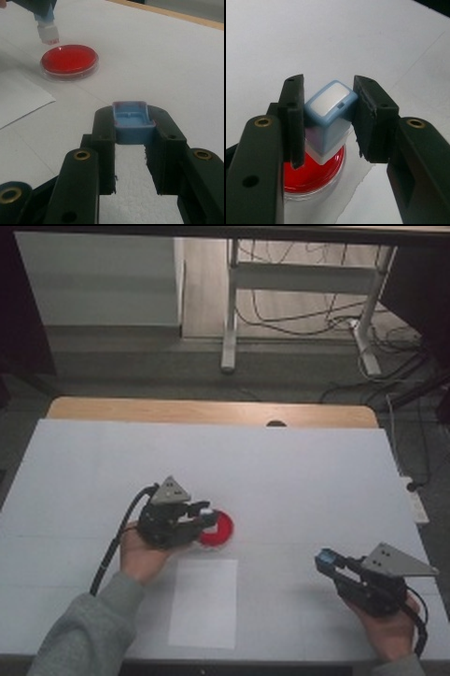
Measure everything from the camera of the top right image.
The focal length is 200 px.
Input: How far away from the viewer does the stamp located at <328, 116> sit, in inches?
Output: 3.5
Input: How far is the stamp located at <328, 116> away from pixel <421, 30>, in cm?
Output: 33.0
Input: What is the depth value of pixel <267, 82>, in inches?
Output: 8.2
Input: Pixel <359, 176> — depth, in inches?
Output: 6.9
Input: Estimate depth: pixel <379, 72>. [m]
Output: 0.263
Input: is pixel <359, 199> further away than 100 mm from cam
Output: Yes
